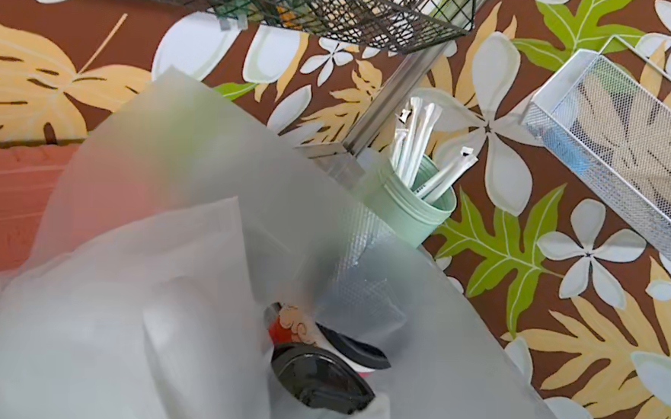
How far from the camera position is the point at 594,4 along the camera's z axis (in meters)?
0.67

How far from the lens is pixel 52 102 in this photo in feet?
1.46

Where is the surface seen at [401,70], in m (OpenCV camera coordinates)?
(0.113, -0.217, 0.829)

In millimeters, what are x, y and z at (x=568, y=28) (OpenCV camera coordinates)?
(336, -244, 692)

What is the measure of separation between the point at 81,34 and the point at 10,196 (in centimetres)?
12.4

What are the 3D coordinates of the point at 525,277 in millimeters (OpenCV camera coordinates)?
(302, 100, 792)

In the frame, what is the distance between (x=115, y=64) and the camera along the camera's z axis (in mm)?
454

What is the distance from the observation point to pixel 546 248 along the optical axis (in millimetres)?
765

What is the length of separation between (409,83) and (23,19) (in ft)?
1.90

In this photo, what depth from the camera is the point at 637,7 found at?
2.088 feet

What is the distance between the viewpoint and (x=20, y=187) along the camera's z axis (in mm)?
398

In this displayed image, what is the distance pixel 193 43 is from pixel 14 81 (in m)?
0.15

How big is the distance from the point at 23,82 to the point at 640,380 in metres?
0.81

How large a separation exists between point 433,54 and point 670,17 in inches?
13.14

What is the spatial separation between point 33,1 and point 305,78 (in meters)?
0.35

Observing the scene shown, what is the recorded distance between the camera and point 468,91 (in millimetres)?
800

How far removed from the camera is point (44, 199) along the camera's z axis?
0.40 meters

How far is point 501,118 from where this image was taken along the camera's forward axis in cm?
77.3
